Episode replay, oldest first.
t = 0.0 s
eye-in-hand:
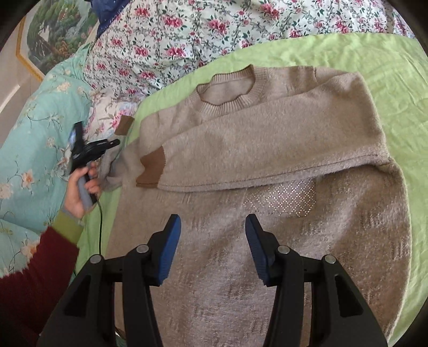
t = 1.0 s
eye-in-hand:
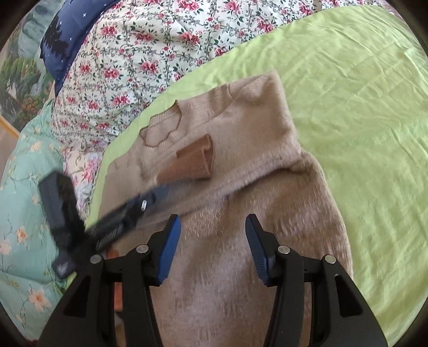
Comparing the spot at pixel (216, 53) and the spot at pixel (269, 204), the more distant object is the spot at pixel (216, 53).
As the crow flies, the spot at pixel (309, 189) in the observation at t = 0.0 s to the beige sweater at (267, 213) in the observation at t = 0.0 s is 0.05m.
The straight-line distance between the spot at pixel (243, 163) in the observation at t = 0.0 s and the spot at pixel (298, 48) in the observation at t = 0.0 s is 0.31m.
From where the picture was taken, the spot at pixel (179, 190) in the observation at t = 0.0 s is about 0.25m away.
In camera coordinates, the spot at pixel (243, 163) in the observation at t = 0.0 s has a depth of 0.20m.
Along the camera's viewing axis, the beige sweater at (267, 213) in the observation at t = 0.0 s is 0.17m out.
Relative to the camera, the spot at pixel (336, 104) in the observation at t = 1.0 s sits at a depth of 0.14m.
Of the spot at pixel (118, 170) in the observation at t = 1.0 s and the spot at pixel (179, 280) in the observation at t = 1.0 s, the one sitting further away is the spot at pixel (118, 170) in the observation at t = 1.0 s.
